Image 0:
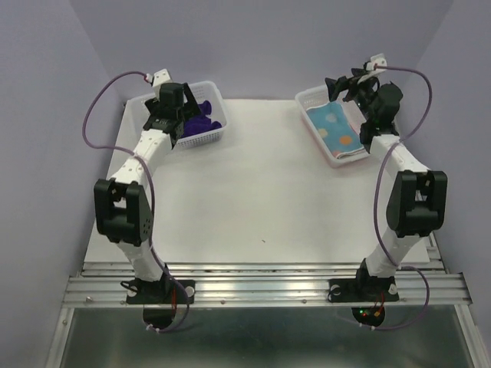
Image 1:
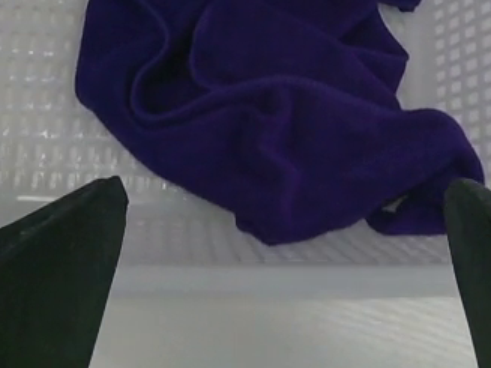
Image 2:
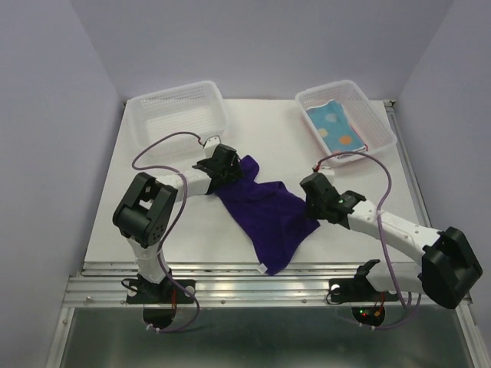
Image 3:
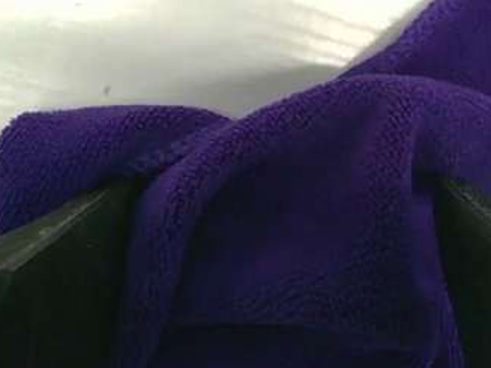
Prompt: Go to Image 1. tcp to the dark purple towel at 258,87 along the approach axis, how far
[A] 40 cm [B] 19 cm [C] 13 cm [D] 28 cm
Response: C

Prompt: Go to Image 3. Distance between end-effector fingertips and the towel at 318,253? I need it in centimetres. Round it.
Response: 2 cm.

